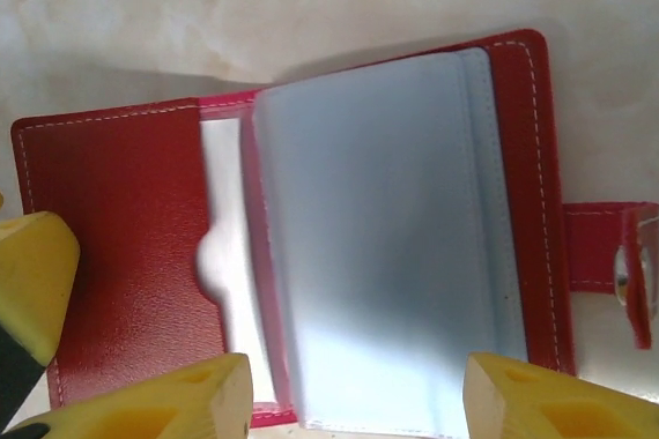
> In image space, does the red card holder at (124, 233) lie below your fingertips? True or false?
False.
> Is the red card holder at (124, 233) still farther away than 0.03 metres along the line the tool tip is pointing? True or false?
True.
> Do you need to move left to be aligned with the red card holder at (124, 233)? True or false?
True.
